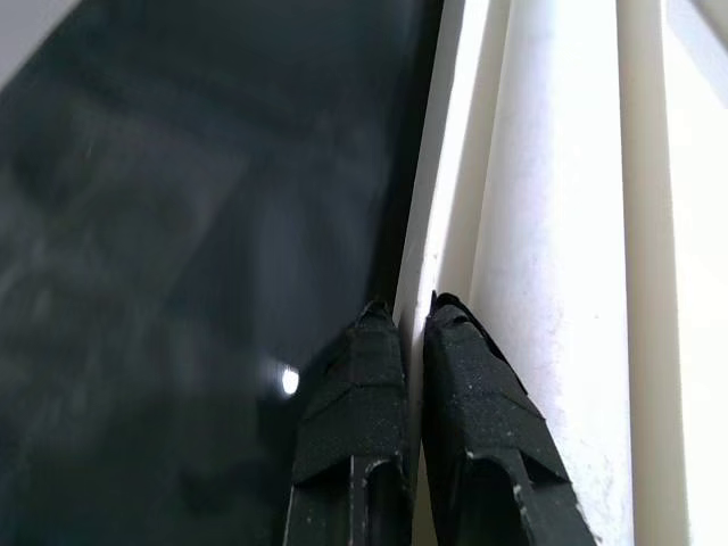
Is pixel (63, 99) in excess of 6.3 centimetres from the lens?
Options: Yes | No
Yes

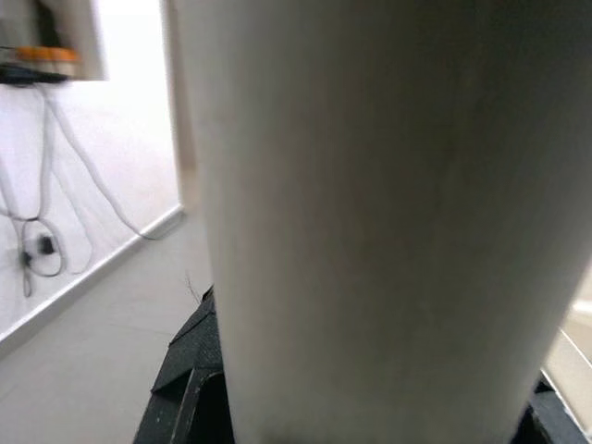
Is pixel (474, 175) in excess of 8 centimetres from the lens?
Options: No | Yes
No

